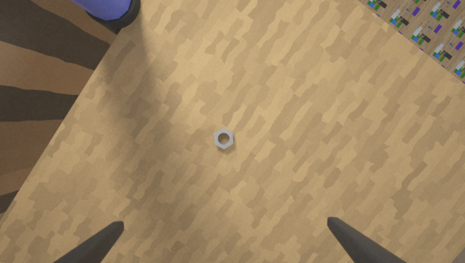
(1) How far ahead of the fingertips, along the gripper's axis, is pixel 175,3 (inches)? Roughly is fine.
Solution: 11 in
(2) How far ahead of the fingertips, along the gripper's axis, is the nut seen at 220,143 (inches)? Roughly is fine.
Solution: 10 in
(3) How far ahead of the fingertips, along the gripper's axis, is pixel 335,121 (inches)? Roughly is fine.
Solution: 10 in
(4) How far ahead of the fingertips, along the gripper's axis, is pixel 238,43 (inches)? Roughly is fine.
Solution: 11 in
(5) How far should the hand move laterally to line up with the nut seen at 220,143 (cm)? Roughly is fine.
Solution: 1 cm to the left
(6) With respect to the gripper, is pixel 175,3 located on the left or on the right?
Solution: left
